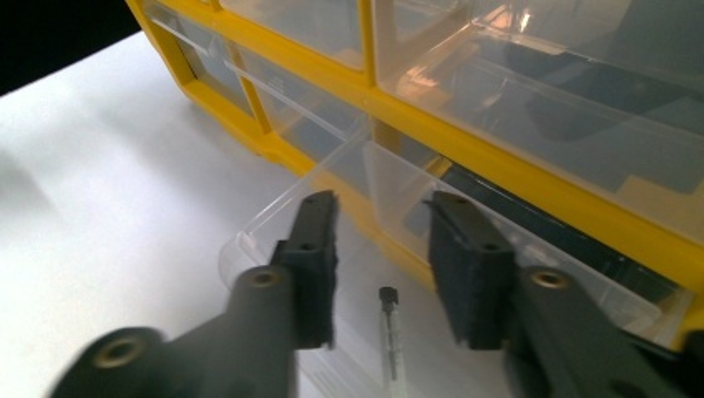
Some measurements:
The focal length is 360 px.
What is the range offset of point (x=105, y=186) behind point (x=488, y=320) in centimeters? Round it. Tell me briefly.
It's 22 centimeters deeper.
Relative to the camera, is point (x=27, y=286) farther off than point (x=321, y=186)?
Yep
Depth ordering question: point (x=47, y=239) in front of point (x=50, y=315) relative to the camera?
Nope
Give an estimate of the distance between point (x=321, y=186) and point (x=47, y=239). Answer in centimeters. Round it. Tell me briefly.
26 centimeters or so.
